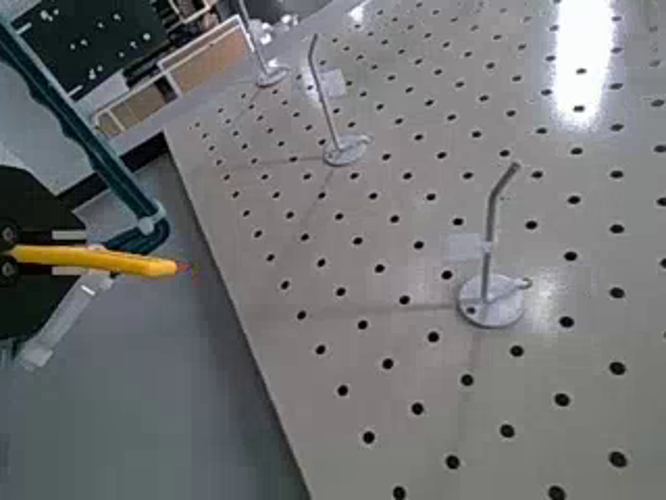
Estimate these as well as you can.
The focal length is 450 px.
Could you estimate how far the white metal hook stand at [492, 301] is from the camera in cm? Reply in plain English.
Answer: The estimated depth of the white metal hook stand at [492, 301] from the camera is 24 centimeters.
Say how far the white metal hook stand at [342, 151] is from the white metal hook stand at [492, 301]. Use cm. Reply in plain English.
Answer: The distance of the white metal hook stand at [342, 151] from the white metal hook stand at [492, 301] is about 17 centimeters.
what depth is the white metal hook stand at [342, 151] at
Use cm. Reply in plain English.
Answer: The white metal hook stand at [342, 151] sits 36 centimeters from the camera.
